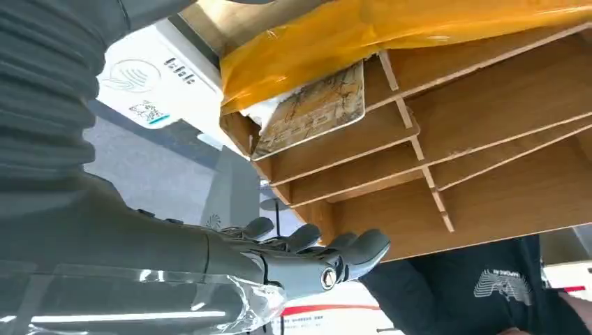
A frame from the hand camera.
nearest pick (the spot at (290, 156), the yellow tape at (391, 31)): The yellow tape at (391, 31)
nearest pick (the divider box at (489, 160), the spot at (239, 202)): The divider box at (489, 160)
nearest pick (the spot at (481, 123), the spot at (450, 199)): The spot at (481, 123)
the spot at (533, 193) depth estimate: 21 cm
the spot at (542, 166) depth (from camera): 21 cm
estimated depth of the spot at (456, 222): 23 cm
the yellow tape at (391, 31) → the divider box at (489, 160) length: 10 cm
